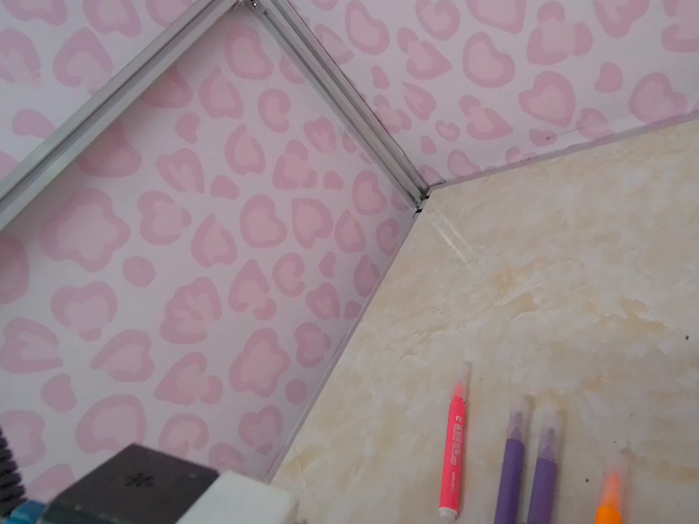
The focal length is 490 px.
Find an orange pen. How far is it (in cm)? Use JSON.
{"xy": [618, 467], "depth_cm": 33.6}
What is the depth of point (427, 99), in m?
0.716
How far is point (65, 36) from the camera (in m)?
0.557
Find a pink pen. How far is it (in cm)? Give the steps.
Location: (453, 467)
Edge pixels: (448, 519), (463, 365)
Size in pixels = √((463 − 448)² + (519 − 365)²) = 155 px
Physical size ≈ 14.2 cm
Depth = focal length × physical size / size in pixels = 490 × 14.2 / 155 = 44.9 cm
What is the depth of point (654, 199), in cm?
47.3
